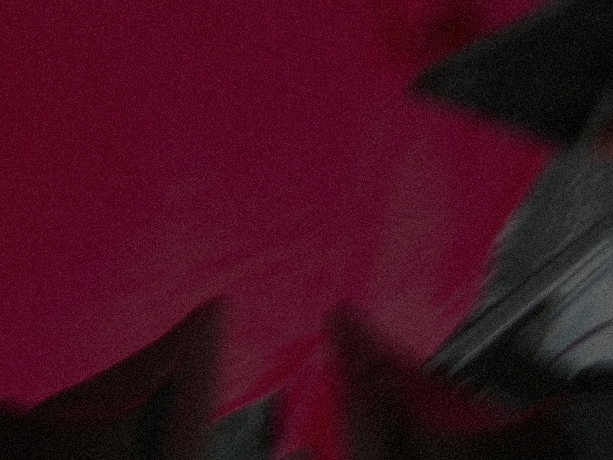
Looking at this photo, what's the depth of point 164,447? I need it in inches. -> 2.8 inches
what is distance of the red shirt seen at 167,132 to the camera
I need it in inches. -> 7.8 inches
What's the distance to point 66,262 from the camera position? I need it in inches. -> 7.4 inches
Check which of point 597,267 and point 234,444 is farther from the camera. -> Point 597,267
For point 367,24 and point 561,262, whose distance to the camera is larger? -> Point 561,262
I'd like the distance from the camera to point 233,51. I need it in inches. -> 8.0 inches
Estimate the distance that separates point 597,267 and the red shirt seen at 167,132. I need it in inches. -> 23.8 inches
